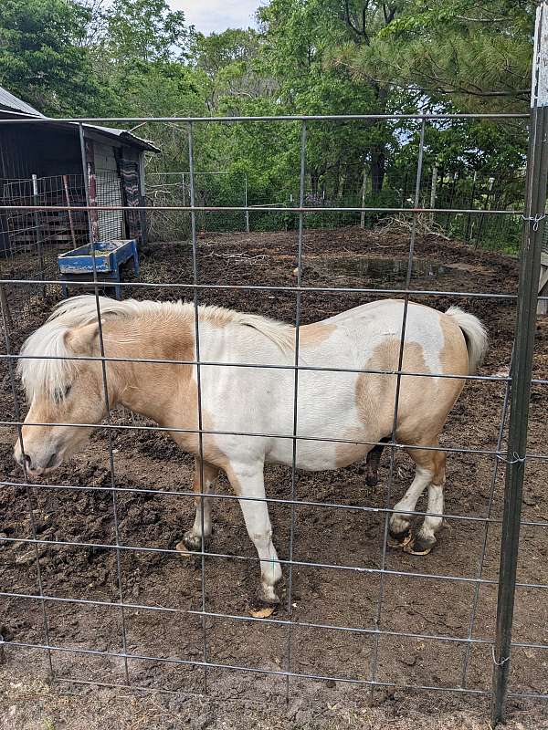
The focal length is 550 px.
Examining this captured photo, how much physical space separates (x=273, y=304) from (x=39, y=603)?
6.03 metres

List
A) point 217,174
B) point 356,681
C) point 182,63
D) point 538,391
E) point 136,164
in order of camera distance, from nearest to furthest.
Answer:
point 356,681 → point 538,391 → point 136,164 → point 217,174 → point 182,63

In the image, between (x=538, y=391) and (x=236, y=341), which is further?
(x=538, y=391)

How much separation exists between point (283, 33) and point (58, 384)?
22083 mm

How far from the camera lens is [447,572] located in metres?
3.02

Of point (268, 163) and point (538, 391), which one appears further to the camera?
point (268, 163)

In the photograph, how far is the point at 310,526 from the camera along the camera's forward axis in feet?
11.2

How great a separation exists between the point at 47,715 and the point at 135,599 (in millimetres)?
678

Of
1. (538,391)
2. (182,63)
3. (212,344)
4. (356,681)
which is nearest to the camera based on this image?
(356,681)

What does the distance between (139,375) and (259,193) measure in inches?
707

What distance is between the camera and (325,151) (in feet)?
57.0

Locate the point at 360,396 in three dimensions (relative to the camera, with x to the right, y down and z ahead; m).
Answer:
(0.44, 0.16, 2.80)

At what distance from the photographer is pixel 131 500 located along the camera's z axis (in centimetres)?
360

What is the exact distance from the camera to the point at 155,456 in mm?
4207

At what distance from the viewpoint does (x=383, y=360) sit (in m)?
2.84

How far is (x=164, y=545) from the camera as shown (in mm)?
3213

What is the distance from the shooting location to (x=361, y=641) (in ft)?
8.39

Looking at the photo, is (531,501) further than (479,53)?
No

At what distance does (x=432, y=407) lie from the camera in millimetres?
2980

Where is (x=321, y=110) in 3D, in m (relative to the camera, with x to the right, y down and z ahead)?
(1.56, -8.45, 18.38)

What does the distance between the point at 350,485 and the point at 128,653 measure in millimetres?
1899

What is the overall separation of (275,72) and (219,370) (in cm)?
2162

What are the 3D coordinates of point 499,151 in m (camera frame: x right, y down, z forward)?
(4.98, -4.71, 12.23)
